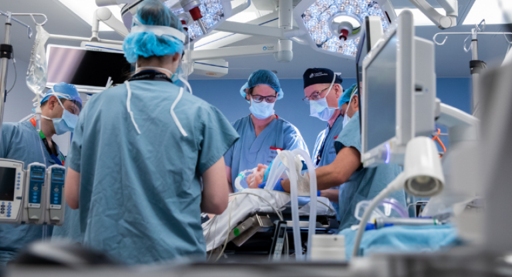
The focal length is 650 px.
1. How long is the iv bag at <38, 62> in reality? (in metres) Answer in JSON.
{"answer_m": 0.35}
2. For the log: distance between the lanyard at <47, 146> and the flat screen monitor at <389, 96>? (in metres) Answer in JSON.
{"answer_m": 2.25}
